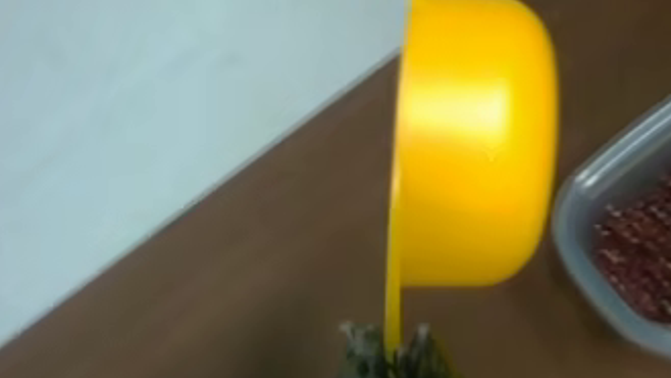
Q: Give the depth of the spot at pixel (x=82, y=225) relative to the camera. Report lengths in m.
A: About 0.636 m
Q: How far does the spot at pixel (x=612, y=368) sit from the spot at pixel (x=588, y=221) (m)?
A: About 0.084 m
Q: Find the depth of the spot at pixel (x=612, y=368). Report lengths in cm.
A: About 36.4 cm
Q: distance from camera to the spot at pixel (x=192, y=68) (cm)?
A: About 57.1 cm
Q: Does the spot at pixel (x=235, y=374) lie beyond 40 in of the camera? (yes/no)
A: No
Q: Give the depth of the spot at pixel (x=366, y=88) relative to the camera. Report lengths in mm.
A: About 615 mm
